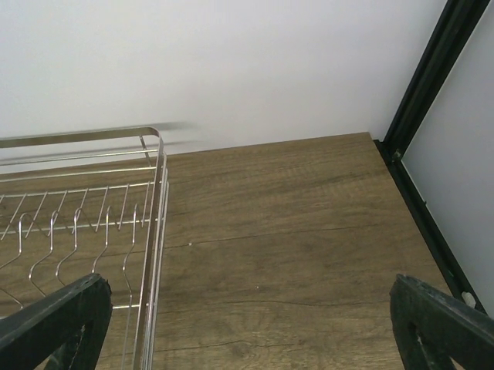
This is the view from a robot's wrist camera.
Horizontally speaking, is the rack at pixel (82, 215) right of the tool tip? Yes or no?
No
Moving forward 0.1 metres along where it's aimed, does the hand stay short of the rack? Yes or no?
Yes
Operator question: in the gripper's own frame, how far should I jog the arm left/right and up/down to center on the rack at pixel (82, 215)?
0.239 metres to the left / 0.150 metres down
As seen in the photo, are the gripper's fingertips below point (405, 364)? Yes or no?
No
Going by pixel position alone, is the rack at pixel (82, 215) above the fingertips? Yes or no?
Yes
